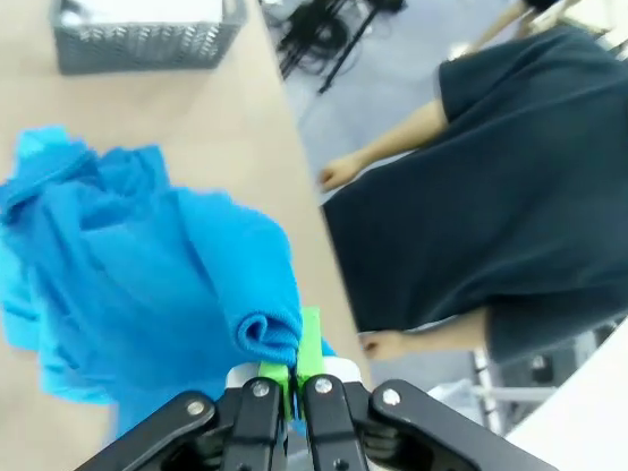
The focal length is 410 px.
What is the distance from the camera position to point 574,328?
534 mm

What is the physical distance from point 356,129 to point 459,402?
138.1 cm

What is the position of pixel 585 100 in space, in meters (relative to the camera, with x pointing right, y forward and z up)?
(0.370, 0.455, 0.184)

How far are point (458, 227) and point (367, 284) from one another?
0.829 ft

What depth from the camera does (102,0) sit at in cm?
48.7

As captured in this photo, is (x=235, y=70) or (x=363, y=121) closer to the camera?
(x=235, y=70)

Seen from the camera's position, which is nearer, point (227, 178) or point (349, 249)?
point (227, 178)

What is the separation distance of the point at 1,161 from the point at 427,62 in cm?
247.6

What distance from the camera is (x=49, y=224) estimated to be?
42.1 centimetres

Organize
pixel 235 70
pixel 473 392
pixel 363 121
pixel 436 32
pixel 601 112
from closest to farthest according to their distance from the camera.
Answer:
pixel 601 112, pixel 235 70, pixel 473 392, pixel 363 121, pixel 436 32

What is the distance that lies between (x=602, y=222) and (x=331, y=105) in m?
1.625

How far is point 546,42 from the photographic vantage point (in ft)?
1.709

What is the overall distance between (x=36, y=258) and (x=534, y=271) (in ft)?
2.220

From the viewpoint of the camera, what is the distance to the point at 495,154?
55.4cm

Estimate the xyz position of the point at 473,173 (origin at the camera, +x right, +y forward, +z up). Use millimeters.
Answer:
(241, 588, 93)

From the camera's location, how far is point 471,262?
24.47 inches

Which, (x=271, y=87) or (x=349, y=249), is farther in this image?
(x=349, y=249)

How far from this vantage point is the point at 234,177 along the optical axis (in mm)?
621

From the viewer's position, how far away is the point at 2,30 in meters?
0.490

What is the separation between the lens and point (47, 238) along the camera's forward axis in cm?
41.7

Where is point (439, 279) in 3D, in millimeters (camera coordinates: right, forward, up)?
(215, 683, -75)

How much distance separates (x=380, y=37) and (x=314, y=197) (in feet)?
6.526

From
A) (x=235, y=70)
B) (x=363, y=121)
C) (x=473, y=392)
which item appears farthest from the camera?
(x=363, y=121)
